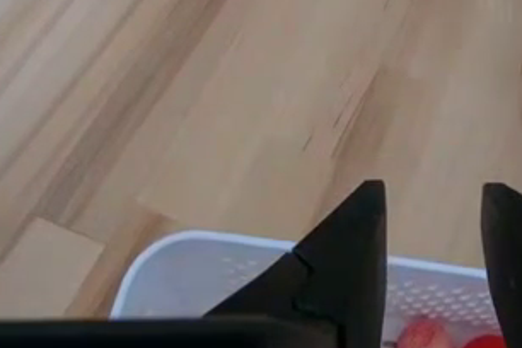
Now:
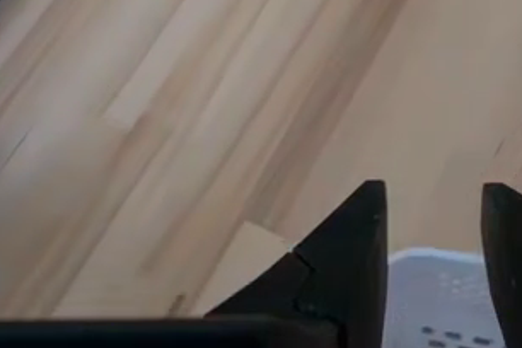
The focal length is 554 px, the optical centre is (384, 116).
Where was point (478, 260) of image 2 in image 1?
[254, 238]
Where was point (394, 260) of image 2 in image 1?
[171, 240]
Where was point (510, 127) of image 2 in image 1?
[321, 122]
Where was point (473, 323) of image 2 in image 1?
hidden
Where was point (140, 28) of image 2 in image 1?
out of view
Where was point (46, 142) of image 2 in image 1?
out of view
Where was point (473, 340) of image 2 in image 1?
hidden
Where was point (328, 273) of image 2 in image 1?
on the gripper
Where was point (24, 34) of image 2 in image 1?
out of view
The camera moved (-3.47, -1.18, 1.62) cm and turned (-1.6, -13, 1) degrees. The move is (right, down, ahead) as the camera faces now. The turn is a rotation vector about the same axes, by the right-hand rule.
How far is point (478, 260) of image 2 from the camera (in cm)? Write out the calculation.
In image 1: (254, 238)
Lens distortion: small
Without the rotation = (254, 238) rotated by (1.6, 13, -1) degrees = (384, 220)
Parallax in x = 384 - 478 = -94 px
Pixels from centre = 384 - 384 = 0 px
Depth = (focal length * move right - pixels from centre * move ahead) / parallax = (554 * (-3.47) - 0 * 1.62) / (-94) = (-1922.38 - 0) / (-94) = -1922.38 / (-94) = 20.5 cm
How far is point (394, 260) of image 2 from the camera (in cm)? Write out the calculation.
In image 1: (171, 240)
Lens distortion: small
Without the rotation = (171, 240) rotated by (1.6, 13, -1) degrees = (308, 220)
Parallax in x = 308 - 394 = -86 px
Pixels from centre = 308 - 384 = -76 px
Depth = (focal length * move right - pixels from centre * move ahead) / parallax = (554 * (-3.47) - (-76) * 1.62) / (-86) = (-1922.38 - (-123.12)) / (-86) = -1799.26 / (-86) = 20.9 cm
